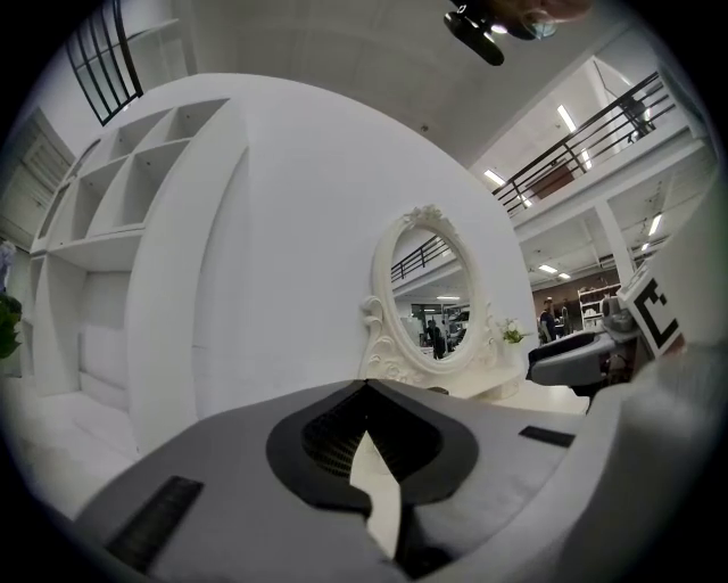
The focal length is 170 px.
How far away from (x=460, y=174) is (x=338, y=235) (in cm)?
116.8

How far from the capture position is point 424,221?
71.2cm

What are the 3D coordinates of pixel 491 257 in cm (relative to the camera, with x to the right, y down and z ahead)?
(78.9, -20.5, 90.3)

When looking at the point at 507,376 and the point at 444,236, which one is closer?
the point at 507,376

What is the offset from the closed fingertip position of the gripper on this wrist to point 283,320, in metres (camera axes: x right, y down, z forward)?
(-0.248, 0.035, 0.376)

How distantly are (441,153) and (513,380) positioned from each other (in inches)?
61.39

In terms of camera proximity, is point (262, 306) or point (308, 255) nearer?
point (262, 306)

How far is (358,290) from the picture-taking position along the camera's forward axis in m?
0.582

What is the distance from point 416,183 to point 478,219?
49.4 centimetres

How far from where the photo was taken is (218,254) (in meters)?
0.457

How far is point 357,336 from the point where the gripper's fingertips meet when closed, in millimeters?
444

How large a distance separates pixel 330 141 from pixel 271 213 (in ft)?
1.829

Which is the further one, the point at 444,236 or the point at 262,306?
the point at 444,236

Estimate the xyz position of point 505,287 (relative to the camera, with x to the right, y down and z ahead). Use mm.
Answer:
(879, -23, 886)

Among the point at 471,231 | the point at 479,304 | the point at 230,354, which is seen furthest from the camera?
the point at 471,231

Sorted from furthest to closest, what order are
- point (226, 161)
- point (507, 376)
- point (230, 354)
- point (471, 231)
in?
point (471, 231)
point (507, 376)
point (226, 161)
point (230, 354)

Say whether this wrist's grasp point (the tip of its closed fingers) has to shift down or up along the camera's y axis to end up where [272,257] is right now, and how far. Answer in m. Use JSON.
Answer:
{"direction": "up", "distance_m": 0.162}

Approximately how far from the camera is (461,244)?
29.56 inches

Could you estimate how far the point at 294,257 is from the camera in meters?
0.538

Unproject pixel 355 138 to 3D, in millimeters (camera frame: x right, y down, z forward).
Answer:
(-46, -876, 790)

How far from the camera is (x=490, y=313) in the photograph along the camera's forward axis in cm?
71.0

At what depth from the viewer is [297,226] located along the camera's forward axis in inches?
22.28

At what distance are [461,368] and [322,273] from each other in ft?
2.052

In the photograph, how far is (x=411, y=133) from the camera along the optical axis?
101.2cm

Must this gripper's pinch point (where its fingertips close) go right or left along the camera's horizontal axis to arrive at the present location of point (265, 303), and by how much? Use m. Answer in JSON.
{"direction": "left", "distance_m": 0.305}

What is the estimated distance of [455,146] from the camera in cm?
328.5

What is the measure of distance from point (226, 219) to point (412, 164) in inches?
39.64
